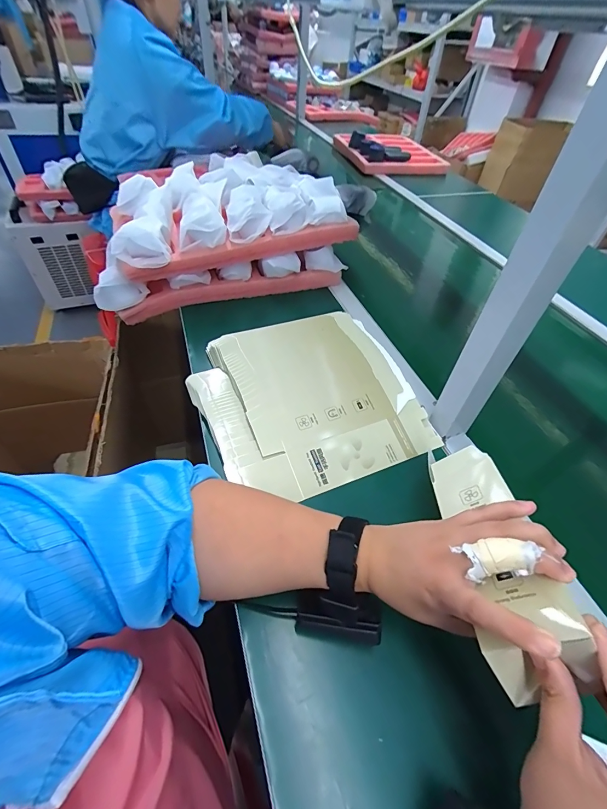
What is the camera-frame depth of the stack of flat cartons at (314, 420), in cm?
49.7
